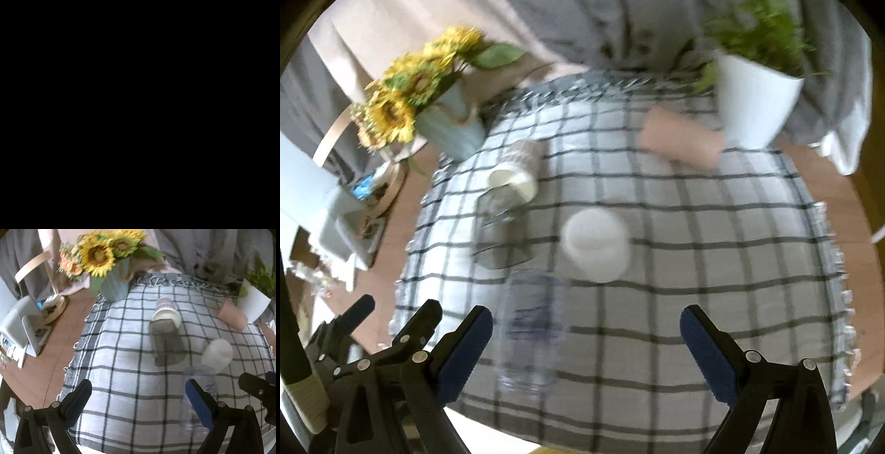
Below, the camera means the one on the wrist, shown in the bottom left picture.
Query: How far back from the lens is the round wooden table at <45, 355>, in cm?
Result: about 30.3 cm
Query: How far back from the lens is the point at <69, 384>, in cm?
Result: about 23.8 cm
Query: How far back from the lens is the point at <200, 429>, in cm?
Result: about 15.7 cm
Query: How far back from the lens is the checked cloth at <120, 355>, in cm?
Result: about 27.3 cm
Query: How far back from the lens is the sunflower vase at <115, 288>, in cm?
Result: about 35.1 cm
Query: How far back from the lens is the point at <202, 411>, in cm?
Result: about 6.8 cm
